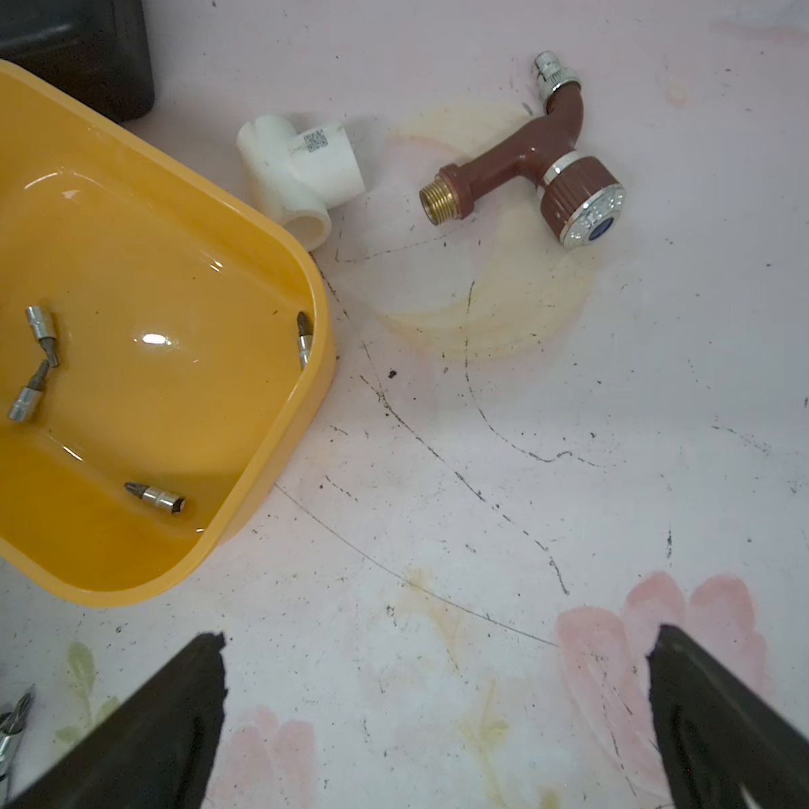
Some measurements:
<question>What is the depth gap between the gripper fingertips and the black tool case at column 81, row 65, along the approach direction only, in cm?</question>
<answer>21.9 cm</answer>
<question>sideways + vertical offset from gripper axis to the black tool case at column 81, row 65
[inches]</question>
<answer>left 7.3 in, up 5.0 in</answer>
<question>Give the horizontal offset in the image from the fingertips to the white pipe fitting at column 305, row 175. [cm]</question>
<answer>left 6.8 cm</answer>
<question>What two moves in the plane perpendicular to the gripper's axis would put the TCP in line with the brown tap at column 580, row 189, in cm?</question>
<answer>right 7.2 cm, up 7.2 cm</answer>
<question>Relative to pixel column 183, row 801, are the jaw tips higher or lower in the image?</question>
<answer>higher</answer>
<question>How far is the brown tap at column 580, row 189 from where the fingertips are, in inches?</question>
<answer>8.3 in</answer>
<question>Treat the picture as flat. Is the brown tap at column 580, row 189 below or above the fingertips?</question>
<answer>above</answer>
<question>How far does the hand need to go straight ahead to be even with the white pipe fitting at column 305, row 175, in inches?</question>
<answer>7.6 in</answer>
